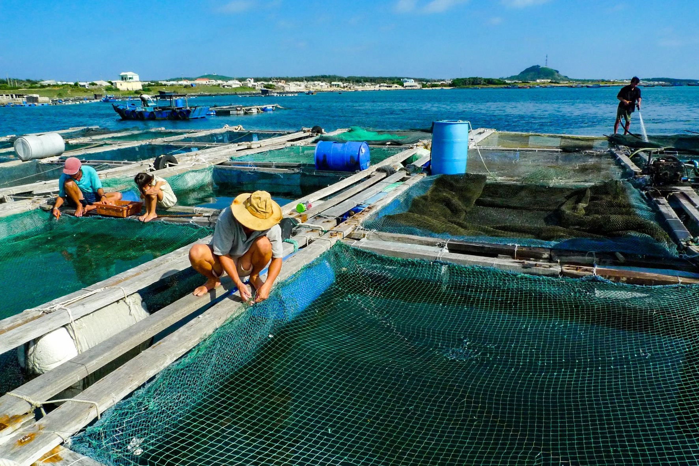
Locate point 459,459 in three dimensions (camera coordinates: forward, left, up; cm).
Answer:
(313, -75, -153)

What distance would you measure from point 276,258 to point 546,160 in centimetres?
870

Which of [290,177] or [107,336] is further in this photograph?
[290,177]

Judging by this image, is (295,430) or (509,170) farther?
(509,170)

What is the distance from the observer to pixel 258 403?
3596mm

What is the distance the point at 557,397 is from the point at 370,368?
145 cm

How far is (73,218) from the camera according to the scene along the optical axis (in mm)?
6832

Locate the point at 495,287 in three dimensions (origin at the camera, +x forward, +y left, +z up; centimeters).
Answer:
(443, -140, -52)

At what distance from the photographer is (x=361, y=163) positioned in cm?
934

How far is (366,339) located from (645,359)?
7.43 feet

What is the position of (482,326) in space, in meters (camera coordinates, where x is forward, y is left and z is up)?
(4.32, -1.24, -0.87)

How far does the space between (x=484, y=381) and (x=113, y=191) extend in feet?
22.7

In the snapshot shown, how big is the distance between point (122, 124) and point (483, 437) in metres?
39.6

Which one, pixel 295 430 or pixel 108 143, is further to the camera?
pixel 108 143

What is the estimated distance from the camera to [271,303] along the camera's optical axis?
3.98 meters

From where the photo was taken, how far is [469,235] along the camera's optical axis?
5379 mm

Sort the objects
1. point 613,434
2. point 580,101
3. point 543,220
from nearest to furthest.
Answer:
point 613,434
point 543,220
point 580,101

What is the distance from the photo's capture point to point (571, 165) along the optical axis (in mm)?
9781

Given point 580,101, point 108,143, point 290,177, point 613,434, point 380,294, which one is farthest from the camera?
point 580,101

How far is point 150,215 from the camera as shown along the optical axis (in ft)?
21.4

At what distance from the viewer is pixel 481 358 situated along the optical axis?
3.99 meters

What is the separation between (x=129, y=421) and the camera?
2590 millimetres

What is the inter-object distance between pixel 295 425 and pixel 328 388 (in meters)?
0.40
